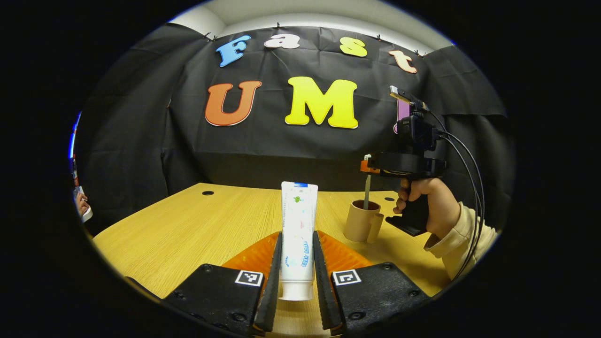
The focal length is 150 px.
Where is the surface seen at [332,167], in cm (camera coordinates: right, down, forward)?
(15.6, -2.2, 67.5)

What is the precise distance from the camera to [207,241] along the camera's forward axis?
24.2cm

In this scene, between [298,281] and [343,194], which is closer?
[298,281]

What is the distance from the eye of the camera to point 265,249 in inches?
4.38

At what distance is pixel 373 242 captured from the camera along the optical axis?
0.28m

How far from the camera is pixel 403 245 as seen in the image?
25.2 cm

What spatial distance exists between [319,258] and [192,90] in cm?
88.8

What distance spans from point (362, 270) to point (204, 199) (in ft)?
1.77

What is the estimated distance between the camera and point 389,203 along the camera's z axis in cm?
54.0

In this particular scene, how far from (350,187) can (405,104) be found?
24.44 inches

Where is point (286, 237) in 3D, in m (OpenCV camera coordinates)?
(-0.010, 0.068, 0.125)

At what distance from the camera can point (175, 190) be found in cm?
57.7

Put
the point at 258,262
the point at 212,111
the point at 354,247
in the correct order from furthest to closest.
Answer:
the point at 212,111 > the point at 354,247 > the point at 258,262

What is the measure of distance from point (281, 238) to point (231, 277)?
0.250 ft

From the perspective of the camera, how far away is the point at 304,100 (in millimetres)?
613

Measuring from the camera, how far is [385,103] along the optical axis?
609mm

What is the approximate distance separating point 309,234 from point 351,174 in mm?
614

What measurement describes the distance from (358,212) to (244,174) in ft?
1.73

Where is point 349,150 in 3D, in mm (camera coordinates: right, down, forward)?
(238, -113, 659)

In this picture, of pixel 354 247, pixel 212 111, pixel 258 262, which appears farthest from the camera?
pixel 212 111

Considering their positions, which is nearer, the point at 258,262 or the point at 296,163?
the point at 258,262

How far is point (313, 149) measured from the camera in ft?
2.14

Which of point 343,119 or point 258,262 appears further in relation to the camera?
point 343,119
